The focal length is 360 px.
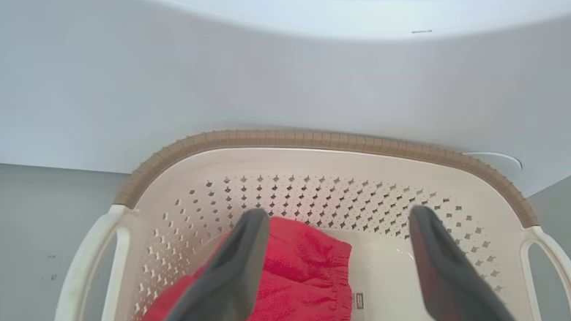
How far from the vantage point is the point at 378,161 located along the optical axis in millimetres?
275

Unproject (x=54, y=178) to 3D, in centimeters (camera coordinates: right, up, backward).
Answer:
(-23.0, -1.9, -39.0)

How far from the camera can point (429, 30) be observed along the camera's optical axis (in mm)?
183

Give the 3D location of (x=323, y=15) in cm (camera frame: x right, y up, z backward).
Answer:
(2.0, 7.6, -19.1)

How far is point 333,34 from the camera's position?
0.638 feet

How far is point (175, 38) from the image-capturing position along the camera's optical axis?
20.0cm

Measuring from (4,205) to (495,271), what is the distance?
0.447 metres

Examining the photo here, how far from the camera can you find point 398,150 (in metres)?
0.266

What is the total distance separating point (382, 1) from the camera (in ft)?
0.604

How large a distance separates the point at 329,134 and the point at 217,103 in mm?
82

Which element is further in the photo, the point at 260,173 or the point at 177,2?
the point at 260,173

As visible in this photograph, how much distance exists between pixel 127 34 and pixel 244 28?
0.060 metres

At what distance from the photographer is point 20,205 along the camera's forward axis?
0.375 m

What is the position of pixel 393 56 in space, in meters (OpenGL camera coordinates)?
(0.061, 0.059, -0.199)

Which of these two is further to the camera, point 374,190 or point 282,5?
point 374,190

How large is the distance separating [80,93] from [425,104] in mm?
221

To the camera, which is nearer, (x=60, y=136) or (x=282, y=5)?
(x=282, y=5)

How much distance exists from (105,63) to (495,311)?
22.6 cm

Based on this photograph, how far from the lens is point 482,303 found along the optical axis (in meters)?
0.063

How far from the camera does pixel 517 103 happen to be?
22.5 centimetres

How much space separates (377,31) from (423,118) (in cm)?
8.5
